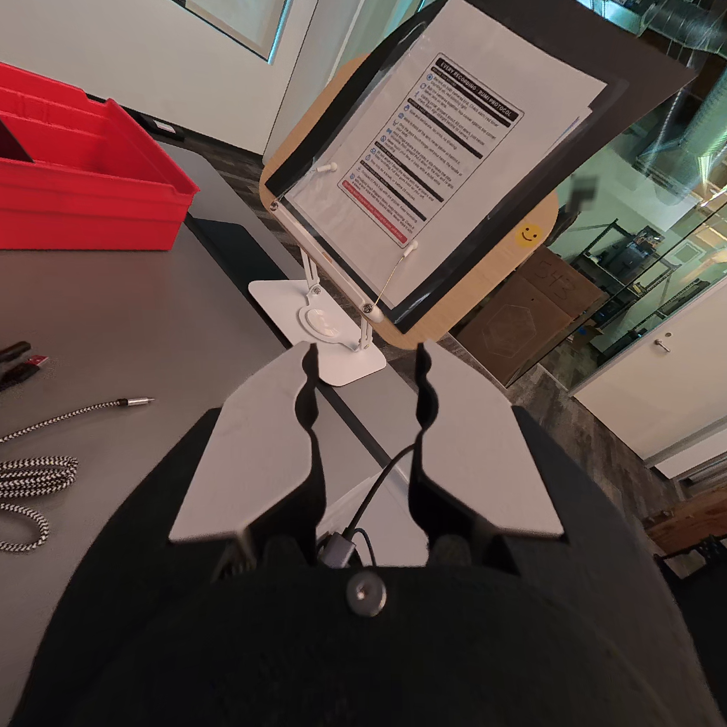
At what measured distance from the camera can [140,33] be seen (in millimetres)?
2163

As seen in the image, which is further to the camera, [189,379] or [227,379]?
[227,379]

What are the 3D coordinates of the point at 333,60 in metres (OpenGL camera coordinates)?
(-0.238, 2.454, -2.688)

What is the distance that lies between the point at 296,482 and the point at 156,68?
3372 mm

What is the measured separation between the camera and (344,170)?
41.4cm

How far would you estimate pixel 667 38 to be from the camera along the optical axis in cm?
314.0

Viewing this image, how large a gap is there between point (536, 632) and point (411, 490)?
0.035 m

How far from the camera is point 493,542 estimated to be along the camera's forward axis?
0.062 m

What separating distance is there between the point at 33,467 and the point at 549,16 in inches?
26.54

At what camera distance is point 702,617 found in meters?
0.513

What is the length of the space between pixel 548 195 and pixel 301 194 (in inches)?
11.37

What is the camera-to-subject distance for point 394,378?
0.570 metres

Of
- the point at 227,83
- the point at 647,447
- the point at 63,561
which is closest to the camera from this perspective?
the point at 63,561

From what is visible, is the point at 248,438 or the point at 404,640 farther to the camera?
the point at 248,438

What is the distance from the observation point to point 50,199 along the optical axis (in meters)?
0.331

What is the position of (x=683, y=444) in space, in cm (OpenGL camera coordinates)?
(304.6, -76.3, -308.7)

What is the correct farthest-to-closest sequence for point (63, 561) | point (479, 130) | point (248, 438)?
point (479, 130)
point (63, 561)
point (248, 438)

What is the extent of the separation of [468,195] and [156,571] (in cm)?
39.8

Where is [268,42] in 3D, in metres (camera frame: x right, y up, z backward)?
(-0.765, 2.604, -2.701)

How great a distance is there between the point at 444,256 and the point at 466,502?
34.0 centimetres

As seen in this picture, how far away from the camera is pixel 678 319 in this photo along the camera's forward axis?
294.1cm

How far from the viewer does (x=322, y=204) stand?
0.420m

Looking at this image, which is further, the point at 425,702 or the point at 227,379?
the point at 227,379
